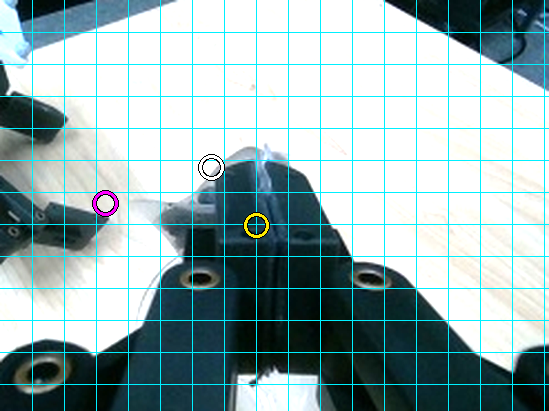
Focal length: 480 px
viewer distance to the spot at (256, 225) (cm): 9
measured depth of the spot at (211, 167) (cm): 32
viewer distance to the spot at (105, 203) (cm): 29
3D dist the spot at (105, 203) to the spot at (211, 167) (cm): 7
